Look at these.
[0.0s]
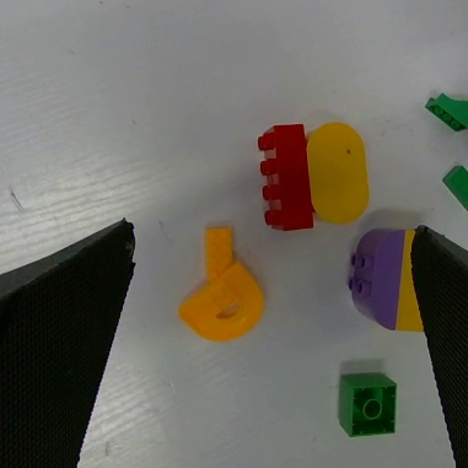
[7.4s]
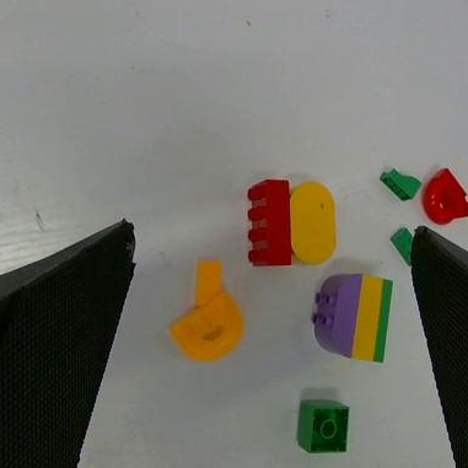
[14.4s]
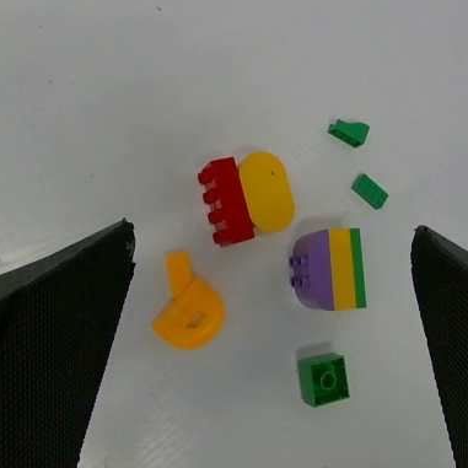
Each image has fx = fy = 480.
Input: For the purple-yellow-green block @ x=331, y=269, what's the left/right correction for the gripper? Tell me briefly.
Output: Something like 3.7 cm right.
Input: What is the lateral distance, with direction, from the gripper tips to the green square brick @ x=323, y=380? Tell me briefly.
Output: Best guess: 3.2 cm right.
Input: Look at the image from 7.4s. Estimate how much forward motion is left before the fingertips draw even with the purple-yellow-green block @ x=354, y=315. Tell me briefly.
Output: Something like 7.1 cm.
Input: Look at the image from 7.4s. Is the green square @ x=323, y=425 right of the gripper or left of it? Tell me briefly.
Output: Right for the green square @ x=323, y=425.
